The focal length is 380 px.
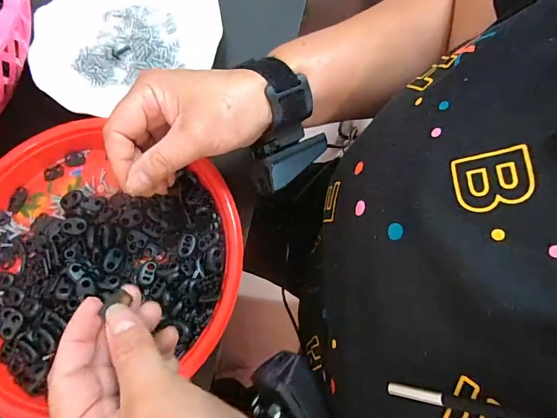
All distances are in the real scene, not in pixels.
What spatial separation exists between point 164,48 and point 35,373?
0.306 meters

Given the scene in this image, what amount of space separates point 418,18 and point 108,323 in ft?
1.037

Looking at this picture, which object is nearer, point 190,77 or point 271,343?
point 190,77

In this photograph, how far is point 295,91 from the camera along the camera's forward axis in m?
0.271

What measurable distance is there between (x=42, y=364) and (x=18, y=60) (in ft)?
0.825

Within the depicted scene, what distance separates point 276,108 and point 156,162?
3.64 inches

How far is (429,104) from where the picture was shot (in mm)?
225

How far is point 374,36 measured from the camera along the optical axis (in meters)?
0.305

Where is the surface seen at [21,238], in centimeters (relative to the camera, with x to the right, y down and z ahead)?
(-22.7, 2.5, 33.1)

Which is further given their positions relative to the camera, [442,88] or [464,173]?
[442,88]

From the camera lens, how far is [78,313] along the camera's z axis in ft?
0.685

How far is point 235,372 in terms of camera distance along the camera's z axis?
949 mm

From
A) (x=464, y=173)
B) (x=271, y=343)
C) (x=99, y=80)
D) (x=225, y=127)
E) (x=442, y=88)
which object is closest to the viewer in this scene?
(x=464, y=173)

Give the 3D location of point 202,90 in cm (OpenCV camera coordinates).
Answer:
(-5.0, -7.8, 24.7)

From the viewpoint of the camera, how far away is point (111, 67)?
37.1 cm

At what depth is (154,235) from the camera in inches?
12.89

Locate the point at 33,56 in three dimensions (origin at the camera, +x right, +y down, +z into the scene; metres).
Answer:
(-0.239, -0.149, 0.356)

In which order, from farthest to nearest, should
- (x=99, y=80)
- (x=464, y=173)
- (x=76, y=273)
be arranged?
(x=99, y=80) > (x=76, y=273) > (x=464, y=173)

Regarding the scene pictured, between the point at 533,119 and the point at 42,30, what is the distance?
1.374ft

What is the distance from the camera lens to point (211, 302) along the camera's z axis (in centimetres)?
30.2

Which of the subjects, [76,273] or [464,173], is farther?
[76,273]

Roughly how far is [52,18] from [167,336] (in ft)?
1.125

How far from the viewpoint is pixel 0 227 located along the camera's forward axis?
330 mm
